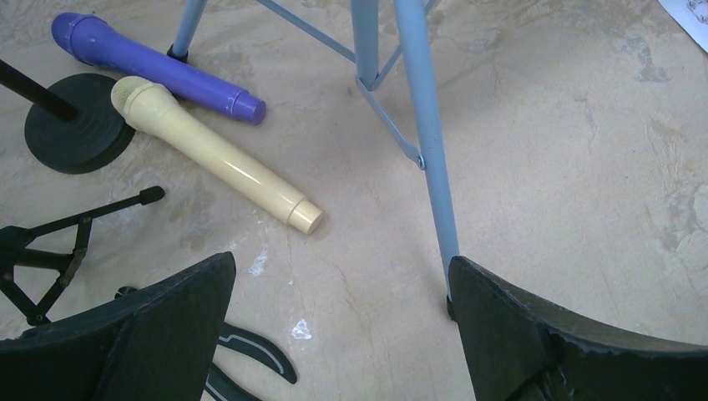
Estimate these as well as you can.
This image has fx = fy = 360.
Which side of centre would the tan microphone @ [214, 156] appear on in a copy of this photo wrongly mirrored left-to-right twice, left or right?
left
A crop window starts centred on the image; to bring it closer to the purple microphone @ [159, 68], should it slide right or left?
left
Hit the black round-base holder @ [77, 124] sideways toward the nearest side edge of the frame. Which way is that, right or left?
left
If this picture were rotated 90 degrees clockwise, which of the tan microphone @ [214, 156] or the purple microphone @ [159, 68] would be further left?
the tan microphone
